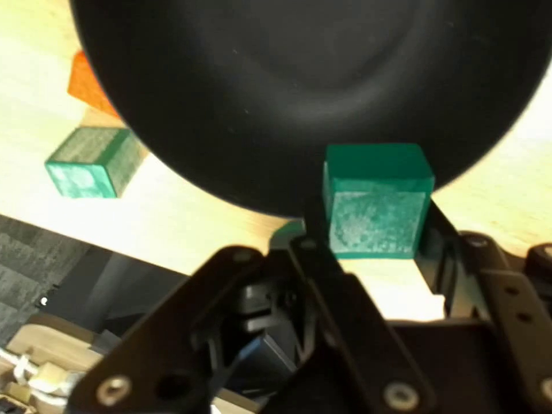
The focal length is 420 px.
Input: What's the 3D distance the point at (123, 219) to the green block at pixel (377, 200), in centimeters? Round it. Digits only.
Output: 25
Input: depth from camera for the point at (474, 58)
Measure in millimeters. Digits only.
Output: 176
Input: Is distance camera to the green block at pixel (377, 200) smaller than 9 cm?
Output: nope
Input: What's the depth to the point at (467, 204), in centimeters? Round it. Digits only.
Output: 27
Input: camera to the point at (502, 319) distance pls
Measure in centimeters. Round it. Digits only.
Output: 8
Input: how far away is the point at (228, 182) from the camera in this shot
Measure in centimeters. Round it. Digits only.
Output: 21
